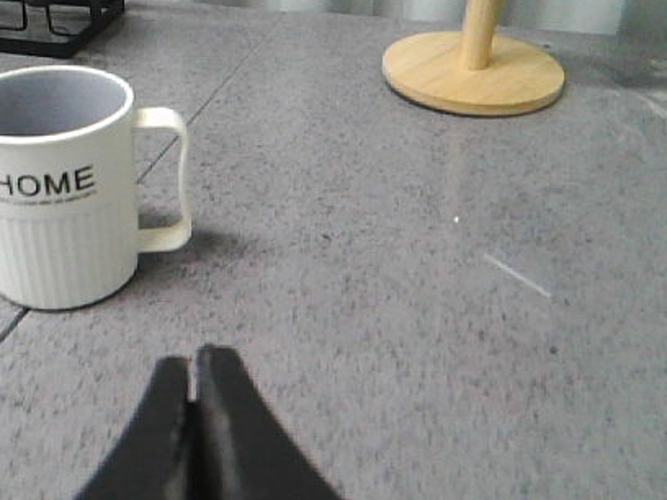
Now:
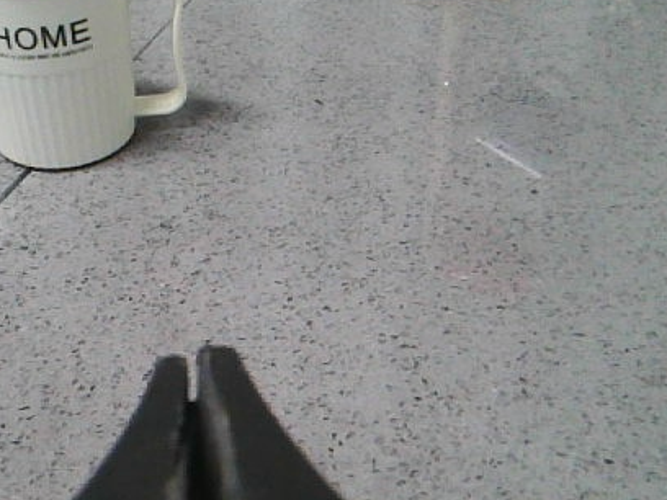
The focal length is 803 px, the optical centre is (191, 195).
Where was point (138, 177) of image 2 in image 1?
[140, 320]
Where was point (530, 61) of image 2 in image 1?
[541, 196]
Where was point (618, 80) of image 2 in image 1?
[632, 221]
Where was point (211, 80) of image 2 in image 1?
[216, 209]
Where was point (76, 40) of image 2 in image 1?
[79, 186]
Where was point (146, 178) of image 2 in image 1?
[148, 322]
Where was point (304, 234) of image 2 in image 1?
[314, 395]
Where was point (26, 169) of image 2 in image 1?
[24, 309]
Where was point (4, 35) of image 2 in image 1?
[6, 181]
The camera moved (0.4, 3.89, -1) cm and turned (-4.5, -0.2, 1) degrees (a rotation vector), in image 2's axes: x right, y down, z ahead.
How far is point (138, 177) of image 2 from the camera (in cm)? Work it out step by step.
In image 1: (140, 320)
Lens distortion: small
With the camera's turn undone = (140, 320) rotated by (4.5, 0.2, -1) degrees = (145, 257)
Shift in y = 257 - 177 = 80 px
Pixels from centre = 257 - 195 = 62 px
Depth = (focal length * move down - pixels from centre * move ahead) / shift = (803 * 3.89 - 62 * (-1)) / 80 = (3123.67 - (-62)) / 80 = 3185.67 / 80 = 39.8 cm
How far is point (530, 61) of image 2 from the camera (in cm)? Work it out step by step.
In image 1: (541, 196)
Lens distortion: small
With the camera's turn undone = (541, 196) rotated by (4.5, 0.2, -1) degrees = (545, 127)
Shift in y = 127 - 61 = 66 px
Pixels from centre = 127 - 195 = -68 px
Depth = (focal length * move down - pixels from centre * move ahead) / shift = (803 * 3.89 - (-68) * (-1)) / 66 = (3123.67 - 68) / 66 = 3055.67 / 66 = 46.3 cm
